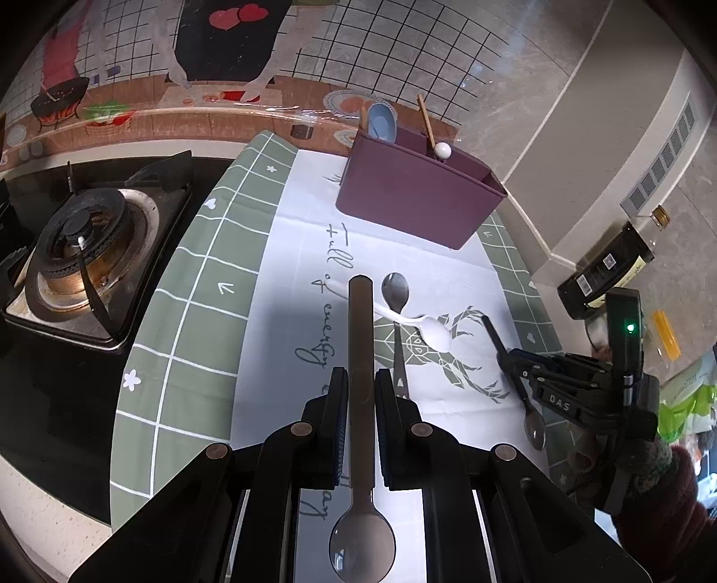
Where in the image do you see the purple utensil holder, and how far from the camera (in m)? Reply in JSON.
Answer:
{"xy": [417, 197], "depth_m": 0.293}

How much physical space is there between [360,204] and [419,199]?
0.07 metres

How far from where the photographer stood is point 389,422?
8.1 centimetres

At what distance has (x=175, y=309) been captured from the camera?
0.17 m

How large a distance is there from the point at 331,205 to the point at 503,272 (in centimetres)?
26.1

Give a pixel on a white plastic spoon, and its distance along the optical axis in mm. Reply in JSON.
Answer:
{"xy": [433, 334], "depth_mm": 252}

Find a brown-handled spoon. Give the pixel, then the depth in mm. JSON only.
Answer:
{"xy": [361, 341], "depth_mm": 133}

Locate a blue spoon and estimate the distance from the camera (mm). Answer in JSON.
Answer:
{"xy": [382, 120], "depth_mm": 275}

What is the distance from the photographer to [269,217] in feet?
0.88

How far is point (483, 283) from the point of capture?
13.10 inches

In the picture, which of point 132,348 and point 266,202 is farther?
point 266,202

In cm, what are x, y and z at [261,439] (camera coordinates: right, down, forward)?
(-6.4, 8.9, 15.7)

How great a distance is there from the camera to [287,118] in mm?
339

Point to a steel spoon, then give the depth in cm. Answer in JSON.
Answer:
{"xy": [395, 294], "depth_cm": 27.1}

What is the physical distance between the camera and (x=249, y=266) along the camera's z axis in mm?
228

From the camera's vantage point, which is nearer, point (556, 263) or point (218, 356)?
point (218, 356)

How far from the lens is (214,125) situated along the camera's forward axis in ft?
1.05

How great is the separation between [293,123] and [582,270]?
550mm

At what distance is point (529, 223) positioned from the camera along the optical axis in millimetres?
402

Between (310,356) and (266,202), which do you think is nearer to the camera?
(310,356)

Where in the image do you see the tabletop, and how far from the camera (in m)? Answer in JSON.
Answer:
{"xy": [287, 262], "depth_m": 0.247}

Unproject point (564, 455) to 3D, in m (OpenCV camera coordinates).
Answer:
(0.237, 0.176, 0.215)

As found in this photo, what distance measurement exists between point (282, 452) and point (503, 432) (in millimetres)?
232
